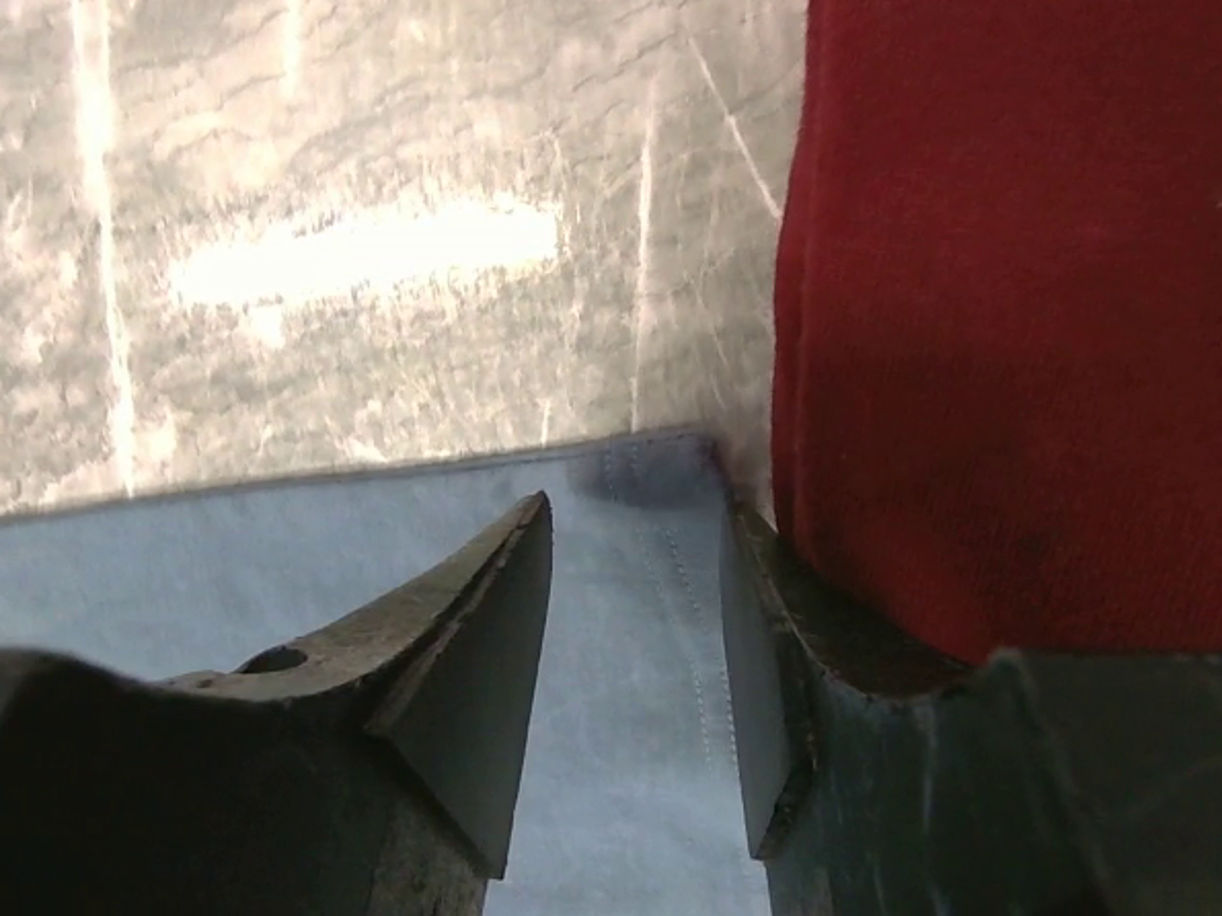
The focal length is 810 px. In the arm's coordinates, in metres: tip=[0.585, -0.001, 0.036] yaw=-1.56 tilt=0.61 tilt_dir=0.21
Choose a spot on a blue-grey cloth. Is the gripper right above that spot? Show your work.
Blue-grey cloth: pixel (155, 588)
Going straight down, the gripper lands at: (648, 485)
Gap right in the image ≈ -0.119 m
Gap up in the image ≈ -0.032 m
Image right, in the arm's axes = (cos(yaw), sin(yaw)) = (cos(-1.56), sin(-1.56)) = (0.011, -1.000)
Image up, in the arm's axes = (-sin(yaw), cos(yaw)) = (1.000, 0.011)
Move = gap right * image right + gap up * image up = -0.119 * (0.011, -1.000) + (-0.032) * (1.000, 0.011) = (-0.033, 0.119) m
Goal = tip + move = (0.585, -0.001) + (-0.033, 0.119) = (0.552, 0.118) m
Distance to move = sqrt((-0.033)^2 + 0.119^2) = 0.123 m
Lined up (within 0.02 m)? 0.123 >= 0.02, so no
